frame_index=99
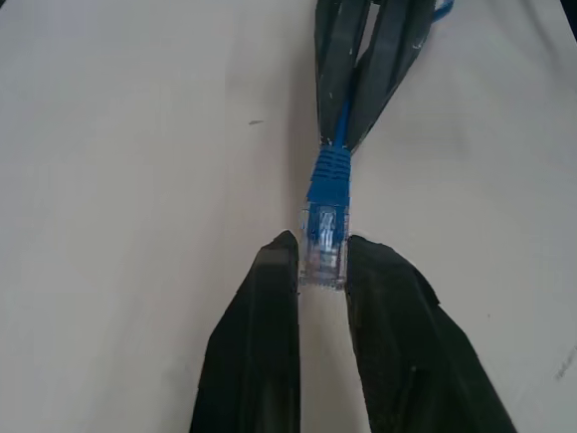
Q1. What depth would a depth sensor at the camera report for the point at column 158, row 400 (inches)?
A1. Somewhere near 4.9 inches.

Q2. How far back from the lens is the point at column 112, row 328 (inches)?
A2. I'd say 5.3 inches.

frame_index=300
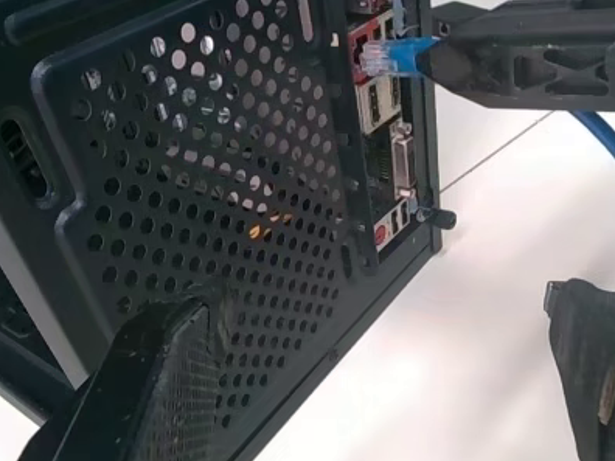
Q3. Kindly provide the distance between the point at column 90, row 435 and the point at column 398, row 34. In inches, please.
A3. It comes to 8.4 inches.

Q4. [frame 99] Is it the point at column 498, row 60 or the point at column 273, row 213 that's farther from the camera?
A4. The point at column 498, row 60, I'd say.

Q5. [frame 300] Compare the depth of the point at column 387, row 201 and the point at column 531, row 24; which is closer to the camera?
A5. The point at column 531, row 24 is nearer the lens.

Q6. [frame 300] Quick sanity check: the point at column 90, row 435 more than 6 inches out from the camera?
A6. No.

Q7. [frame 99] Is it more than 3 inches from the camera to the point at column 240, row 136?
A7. Yes.

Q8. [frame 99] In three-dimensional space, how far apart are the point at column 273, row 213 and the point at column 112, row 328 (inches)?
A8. Close to 2.8 inches.

